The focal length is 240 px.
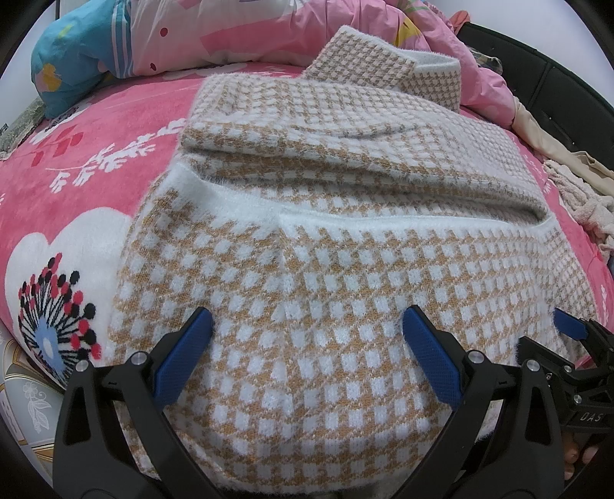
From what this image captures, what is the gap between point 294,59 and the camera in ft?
1.183

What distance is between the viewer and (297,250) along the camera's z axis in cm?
11.4

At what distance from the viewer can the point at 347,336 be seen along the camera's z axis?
10.0 cm

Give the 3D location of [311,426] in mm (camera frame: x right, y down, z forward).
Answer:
(1, 78, 80)

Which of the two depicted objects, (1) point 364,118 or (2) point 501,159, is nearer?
(1) point 364,118

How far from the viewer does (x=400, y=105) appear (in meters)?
0.192

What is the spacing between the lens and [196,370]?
0.285ft

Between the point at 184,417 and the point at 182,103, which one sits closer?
the point at 184,417

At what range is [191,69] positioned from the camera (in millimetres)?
359

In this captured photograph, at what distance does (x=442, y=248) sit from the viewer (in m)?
0.118

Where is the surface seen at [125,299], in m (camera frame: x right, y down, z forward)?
(-0.089, 0.026, 0.087)

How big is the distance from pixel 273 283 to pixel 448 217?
114 mm

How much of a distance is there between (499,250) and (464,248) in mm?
36

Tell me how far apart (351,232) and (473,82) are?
542mm

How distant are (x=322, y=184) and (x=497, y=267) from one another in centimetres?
13.0

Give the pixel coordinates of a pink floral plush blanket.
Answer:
(115, 127)

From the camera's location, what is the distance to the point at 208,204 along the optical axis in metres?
0.123

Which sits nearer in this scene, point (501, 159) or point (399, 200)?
point (399, 200)
